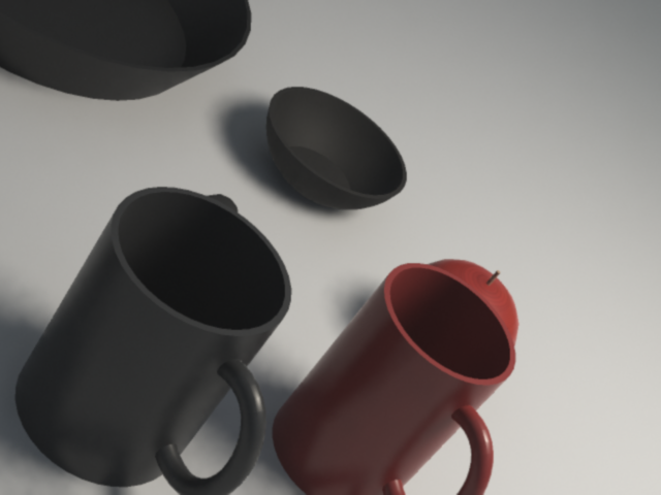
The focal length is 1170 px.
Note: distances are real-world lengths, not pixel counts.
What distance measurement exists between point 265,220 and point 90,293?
0.24 meters

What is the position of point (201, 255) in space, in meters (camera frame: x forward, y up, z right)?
(0.515, -0.003, -0.056)

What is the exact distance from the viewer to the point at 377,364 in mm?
513

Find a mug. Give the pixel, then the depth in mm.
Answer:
[150,359], 451 mm

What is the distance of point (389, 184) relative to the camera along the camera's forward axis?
29.44 inches

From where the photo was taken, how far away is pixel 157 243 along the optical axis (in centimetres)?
51.1

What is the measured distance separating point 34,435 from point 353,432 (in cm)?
13.9

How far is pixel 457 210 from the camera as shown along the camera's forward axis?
0.82 m

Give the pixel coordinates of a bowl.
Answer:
[332,151]

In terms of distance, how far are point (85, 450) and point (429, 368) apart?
0.15 metres

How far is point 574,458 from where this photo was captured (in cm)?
68.8

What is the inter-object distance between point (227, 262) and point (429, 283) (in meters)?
0.10

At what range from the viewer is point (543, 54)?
3.662ft

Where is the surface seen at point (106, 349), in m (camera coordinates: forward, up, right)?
(0.456, -0.039, -0.086)

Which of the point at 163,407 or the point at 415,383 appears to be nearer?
the point at 163,407

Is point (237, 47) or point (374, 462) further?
point (237, 47)

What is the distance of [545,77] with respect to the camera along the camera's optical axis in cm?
107.7

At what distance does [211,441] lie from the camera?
54.8 cm
